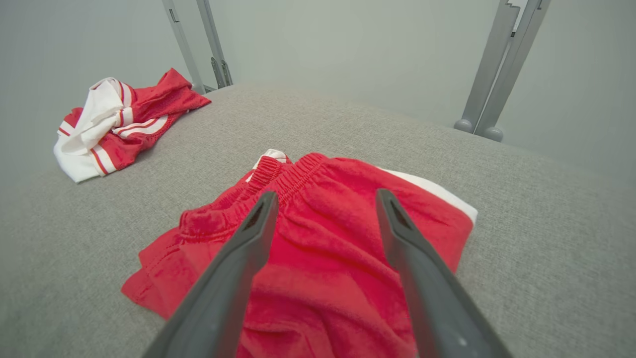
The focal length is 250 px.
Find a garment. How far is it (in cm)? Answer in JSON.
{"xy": [107, 131], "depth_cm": 30.0}
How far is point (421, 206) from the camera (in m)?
0.146
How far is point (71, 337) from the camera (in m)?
0.155
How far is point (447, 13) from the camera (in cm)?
47.6
